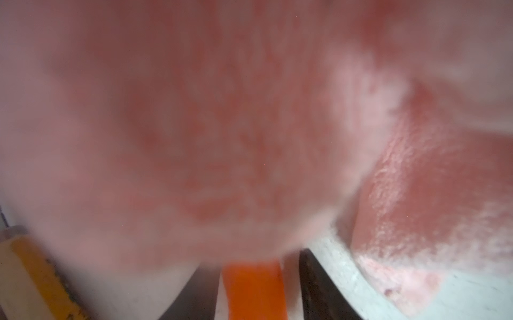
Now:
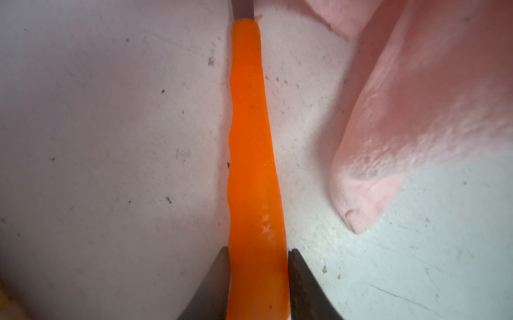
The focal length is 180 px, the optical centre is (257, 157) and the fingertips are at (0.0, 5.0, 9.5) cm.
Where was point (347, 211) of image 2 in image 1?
[386, 291]
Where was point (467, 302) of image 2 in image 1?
out of view
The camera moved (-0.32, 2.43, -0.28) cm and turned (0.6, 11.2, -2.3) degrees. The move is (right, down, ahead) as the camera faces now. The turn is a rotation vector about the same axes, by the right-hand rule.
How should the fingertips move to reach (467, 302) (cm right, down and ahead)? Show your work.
Match in image 1: out of view, so can't triangulate
Depth ≈ 10.8 cm
Right of the camera ≈ 12.7 cm
Down from the camera ≈ 8.2 cm
Offset = (right, down, depth) - fingertips = (12.7, 8.2, 10.8) - (0.0, 5.0, 9.5) = (12.7, 3.2, 1.3) cm
Between the fingers? no
